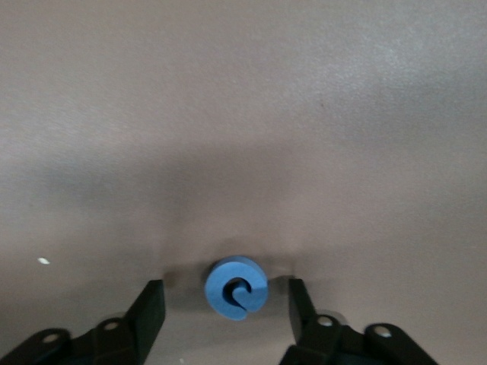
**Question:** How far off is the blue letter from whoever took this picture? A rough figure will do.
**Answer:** roughly 151 mm

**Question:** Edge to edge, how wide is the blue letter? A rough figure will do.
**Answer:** roughly 32 mm

